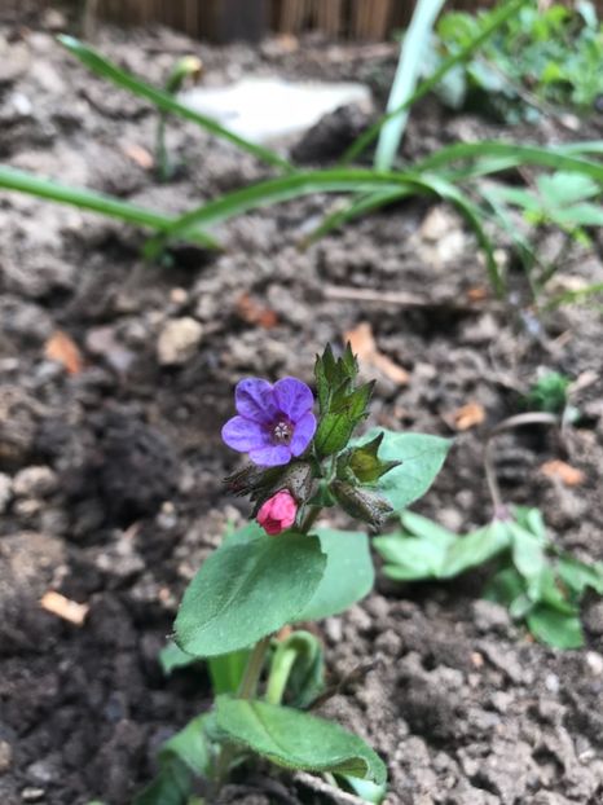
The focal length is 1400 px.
real distance the grass blade at <164, 101> to the long green leaf at <294, 192> (millimeters): 61
depth offset the surface at <541, 38> relative to the small twig at <404, 299> (millimeters): 125
the grass blade at <164, 101> z distance from camera (millimeters): 544
foreground pick, the surface at <196, 526> vs the long green leaf at <294, 192>: surface at <196, 526>
depth at the surface at <483, 413> (millimeters): 519
range to the surface at <392, 306> (millimeters): 563
